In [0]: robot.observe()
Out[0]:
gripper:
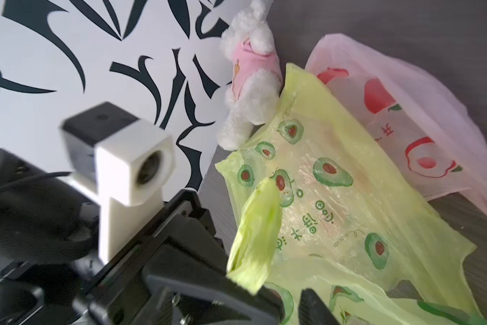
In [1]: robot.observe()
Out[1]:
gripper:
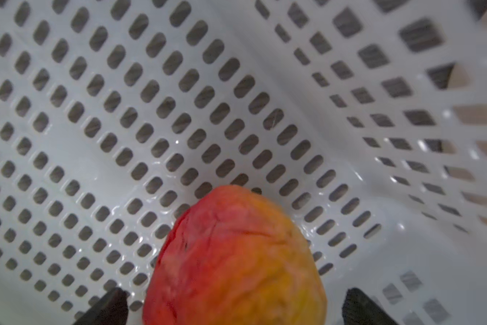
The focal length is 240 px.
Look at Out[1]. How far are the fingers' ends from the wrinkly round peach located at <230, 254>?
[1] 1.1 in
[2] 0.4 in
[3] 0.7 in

[1] 1.1 in

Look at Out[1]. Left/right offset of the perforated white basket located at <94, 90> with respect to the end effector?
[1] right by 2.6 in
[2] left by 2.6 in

[2] left by 2.6 in

